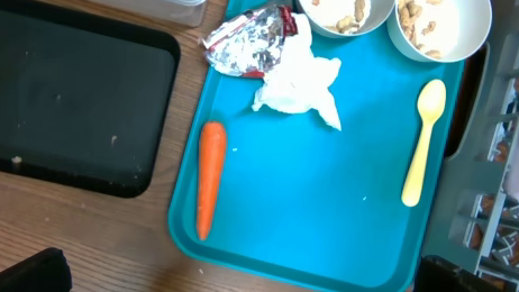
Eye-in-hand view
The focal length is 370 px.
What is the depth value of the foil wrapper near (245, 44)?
413 millimetres

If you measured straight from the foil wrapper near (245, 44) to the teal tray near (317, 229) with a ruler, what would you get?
235 millimetres

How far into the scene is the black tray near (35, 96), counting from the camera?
419 millimetres

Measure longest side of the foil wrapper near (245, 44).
104 millimetres

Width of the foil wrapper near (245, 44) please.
70 millimetres

